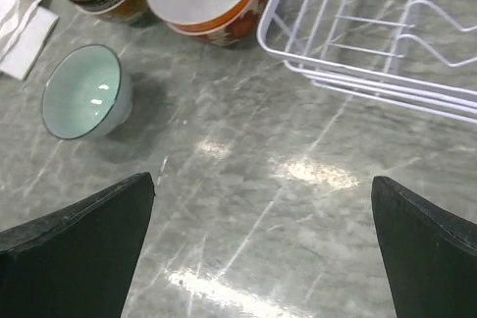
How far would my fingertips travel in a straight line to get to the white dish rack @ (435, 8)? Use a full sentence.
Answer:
Distance from the claw tips to the white dish rack @ (435, 8) is estimated at 0.300 metres.
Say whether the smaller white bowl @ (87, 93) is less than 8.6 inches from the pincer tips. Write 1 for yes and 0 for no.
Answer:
0
